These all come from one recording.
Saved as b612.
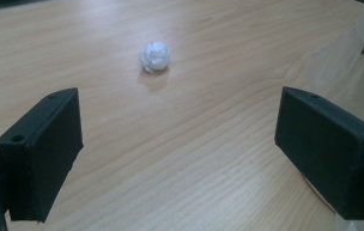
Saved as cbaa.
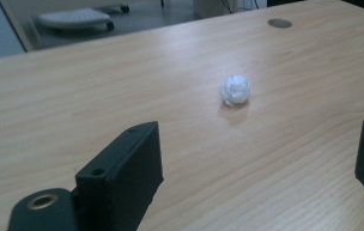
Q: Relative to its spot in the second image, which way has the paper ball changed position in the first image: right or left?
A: left
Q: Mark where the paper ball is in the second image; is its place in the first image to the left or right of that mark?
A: left
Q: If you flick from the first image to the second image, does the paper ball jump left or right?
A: right
